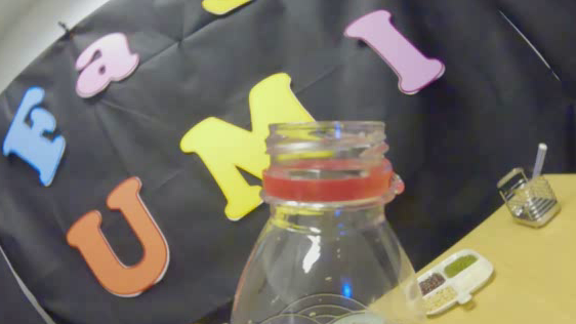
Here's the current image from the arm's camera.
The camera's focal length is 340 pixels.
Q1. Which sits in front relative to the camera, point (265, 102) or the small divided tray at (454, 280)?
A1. The small divided tray at (454, 280).

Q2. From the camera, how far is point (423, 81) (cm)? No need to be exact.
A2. About 82 centimeters.

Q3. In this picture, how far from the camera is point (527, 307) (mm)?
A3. About 311 millimeters.

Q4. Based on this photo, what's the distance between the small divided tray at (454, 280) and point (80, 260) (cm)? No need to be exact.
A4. About 94 centimeters.

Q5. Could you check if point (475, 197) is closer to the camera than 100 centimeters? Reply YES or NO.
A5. YES.

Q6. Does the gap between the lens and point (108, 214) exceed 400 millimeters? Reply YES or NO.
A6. YES.

